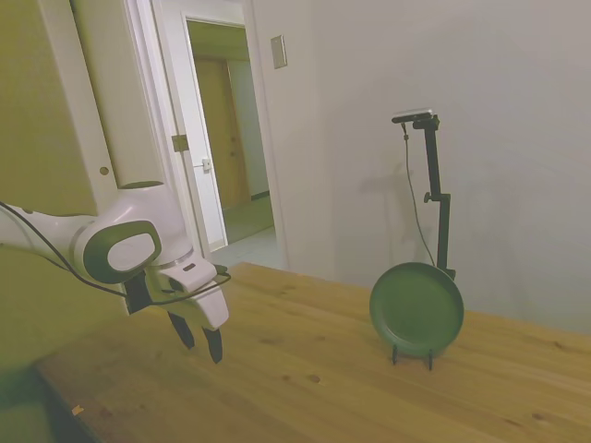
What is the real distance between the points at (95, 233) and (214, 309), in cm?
21.6
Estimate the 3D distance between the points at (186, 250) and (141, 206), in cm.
10.7
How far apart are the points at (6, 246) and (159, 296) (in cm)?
25.8
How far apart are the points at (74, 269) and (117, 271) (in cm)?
8.9
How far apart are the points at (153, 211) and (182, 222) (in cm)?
5.7
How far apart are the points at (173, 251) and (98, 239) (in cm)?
12.2
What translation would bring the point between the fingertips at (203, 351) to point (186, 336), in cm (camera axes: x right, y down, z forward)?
-3.7, -2.4, 1.6
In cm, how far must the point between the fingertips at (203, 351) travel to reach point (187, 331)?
5.1
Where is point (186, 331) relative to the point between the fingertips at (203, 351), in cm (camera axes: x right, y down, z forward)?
-3.7, -3.4, 1.5
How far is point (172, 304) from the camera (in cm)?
67.2
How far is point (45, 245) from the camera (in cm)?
55.6
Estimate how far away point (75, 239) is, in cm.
53.0
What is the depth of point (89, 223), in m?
0.545
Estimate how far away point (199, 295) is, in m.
0.590
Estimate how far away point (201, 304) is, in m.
0.588
